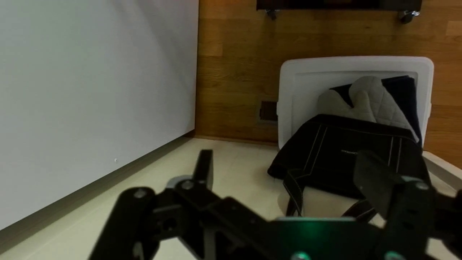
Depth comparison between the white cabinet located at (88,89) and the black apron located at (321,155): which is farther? The black apron
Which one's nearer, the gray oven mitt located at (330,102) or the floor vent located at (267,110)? The gray oven mitt
